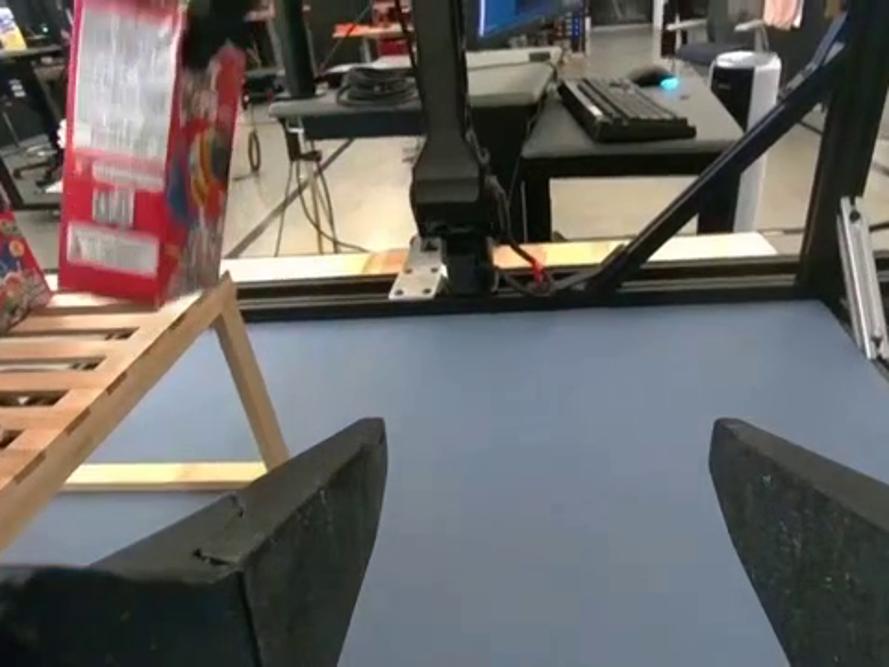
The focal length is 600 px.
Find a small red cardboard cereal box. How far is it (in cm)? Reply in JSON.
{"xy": [150, 113], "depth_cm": 25.6}
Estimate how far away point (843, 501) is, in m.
0.072
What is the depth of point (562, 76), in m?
1.259
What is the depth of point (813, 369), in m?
0.505
